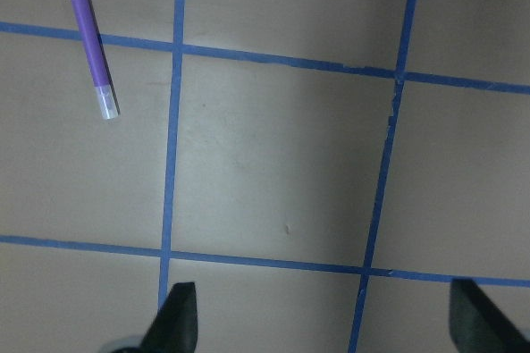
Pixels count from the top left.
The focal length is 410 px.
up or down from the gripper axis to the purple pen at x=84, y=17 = up
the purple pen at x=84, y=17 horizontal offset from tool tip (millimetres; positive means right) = -220
